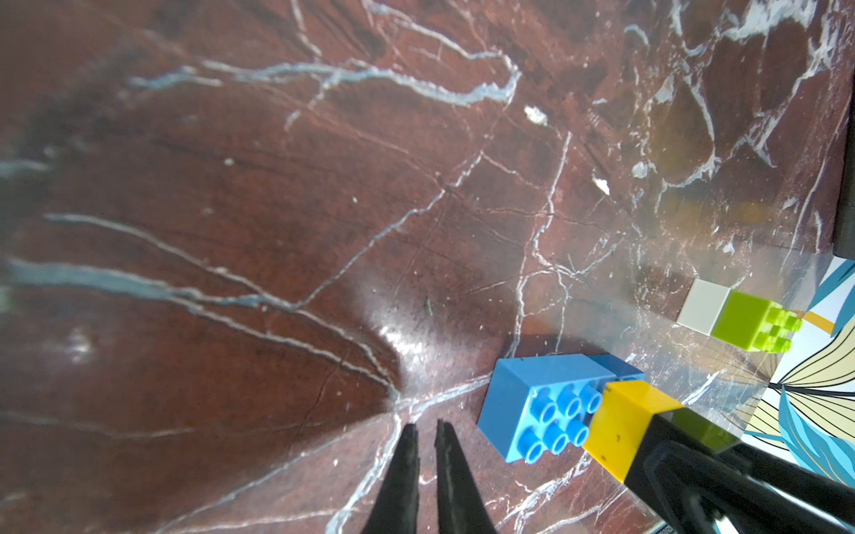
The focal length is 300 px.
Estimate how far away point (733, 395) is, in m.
0.383
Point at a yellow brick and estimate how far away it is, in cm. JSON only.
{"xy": [633, 401], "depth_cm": 13.8}
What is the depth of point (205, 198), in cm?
6.3
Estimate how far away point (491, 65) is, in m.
0.086
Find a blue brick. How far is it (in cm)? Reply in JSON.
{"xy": [550, 386], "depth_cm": 12.0}
